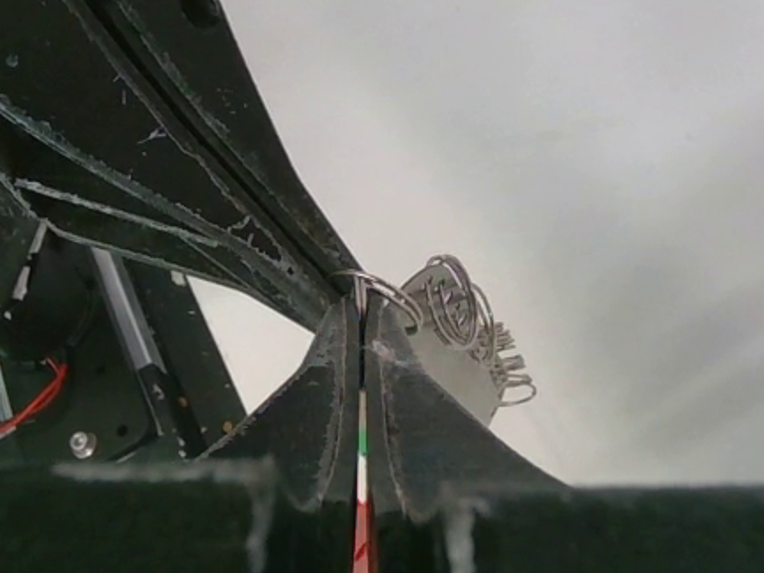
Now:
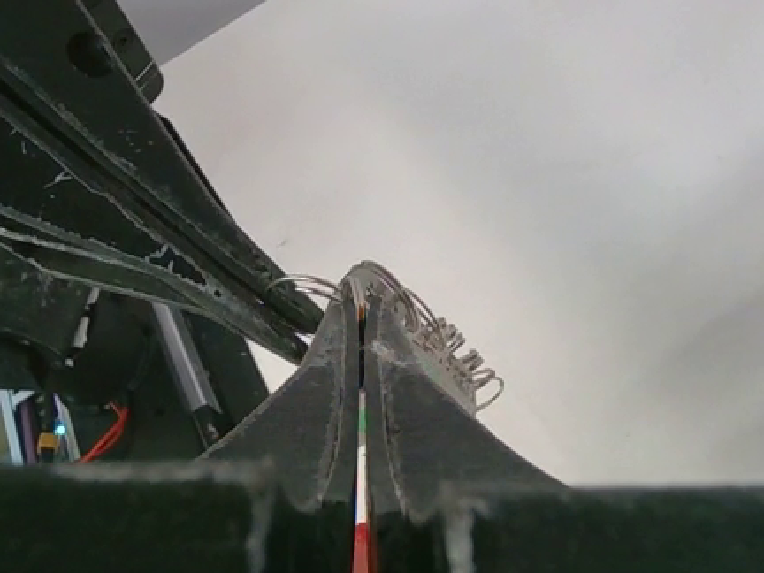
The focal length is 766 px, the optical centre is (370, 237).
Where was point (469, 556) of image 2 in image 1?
on the gripper
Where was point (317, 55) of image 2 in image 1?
[278, 4]
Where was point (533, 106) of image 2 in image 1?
[503, 73]
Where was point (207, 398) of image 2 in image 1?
[152, 357]
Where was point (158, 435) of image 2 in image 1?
[98, 395]
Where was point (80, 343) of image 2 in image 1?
[20, 295]
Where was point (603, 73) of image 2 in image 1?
[575, 43]
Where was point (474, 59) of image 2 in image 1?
[444, 19]
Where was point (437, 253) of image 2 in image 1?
[400, 218]
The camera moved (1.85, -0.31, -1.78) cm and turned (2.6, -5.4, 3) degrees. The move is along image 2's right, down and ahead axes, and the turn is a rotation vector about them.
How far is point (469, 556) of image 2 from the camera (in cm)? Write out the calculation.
Match in image 1: it moves with the camera, so can't triangulate
Depth ~ 3.2 cm
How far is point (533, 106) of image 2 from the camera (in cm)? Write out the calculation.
Match in image 1: (503, 73)
Lens distortion: small
With the camera's turn undone = (503, 73) rotated by (-2.6, 5.4, -3) degrees = (569, 97)
Parallax in x = 569 - 533 = 36 px
Pixels from centre = 569 - 370 = 199 px
Depth = (focal length * move right - pixels from centre * move ahead) / parallax = (766 * 1.85 - 199 * (-1.78)) / 36 = (1417.1 - (-354.22)) / 36 = 1771.32 / 36 = 49.2 cm
